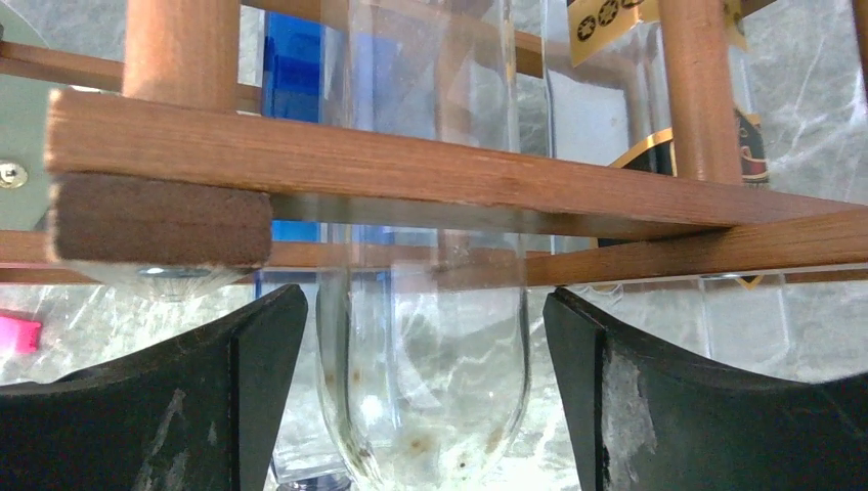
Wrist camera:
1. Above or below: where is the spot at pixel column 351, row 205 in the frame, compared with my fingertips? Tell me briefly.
In the frame, the spot at pixel column 351, row 205 is above the fingertips.
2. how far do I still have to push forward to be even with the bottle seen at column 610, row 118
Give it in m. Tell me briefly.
About 0.056m, forward only.
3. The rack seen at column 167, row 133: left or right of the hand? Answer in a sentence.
Pretty sure it's left.
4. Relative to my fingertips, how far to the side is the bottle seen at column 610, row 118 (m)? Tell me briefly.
About 0.066m to the right, I think.
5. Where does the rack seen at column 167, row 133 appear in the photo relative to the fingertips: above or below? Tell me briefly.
In the photo, the rack seen at column 167, row 133 is above the fingertips.
